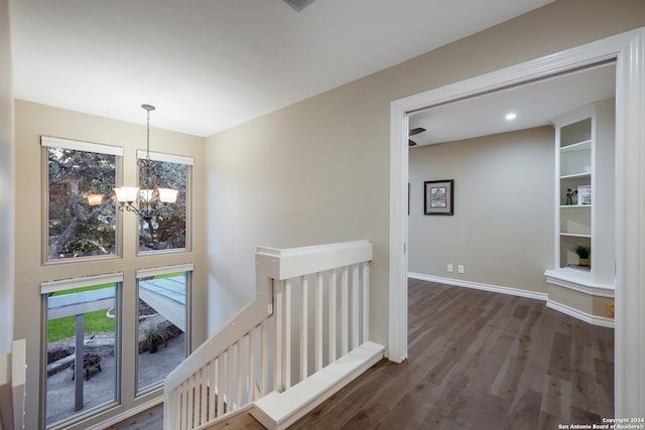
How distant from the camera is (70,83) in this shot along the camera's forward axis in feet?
8.36

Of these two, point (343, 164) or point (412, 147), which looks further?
point (412, 147)

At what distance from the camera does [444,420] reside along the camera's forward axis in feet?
4.89

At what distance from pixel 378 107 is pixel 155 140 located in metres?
3.34

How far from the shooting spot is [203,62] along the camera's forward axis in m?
2.21

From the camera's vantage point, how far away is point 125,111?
3275 millimetres

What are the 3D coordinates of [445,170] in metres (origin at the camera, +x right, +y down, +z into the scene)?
(2.15, -0.77, 4.68)

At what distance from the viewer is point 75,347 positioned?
11.3ft

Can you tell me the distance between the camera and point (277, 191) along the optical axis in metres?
3.22

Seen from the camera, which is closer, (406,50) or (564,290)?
(406,50)

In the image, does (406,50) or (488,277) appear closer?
(406,50)

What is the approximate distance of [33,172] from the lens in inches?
120

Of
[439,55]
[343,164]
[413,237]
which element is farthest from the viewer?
[413,237]

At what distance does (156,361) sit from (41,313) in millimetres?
1582

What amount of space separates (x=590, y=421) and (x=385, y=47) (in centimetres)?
262

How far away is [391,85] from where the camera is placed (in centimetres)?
217

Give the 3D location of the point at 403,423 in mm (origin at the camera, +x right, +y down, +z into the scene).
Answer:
(444, 1140, 1468)

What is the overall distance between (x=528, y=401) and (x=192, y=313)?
434cm

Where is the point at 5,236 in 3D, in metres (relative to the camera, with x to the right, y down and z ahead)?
(-1.62, 0.11, 1.37)

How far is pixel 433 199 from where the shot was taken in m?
4.82

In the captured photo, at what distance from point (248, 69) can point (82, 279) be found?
3.30m

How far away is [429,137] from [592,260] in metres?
2.59

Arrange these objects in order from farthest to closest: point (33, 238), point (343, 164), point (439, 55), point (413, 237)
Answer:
point (413, 237)
point (33, 238)
point (343, 164)
point (439, 55)
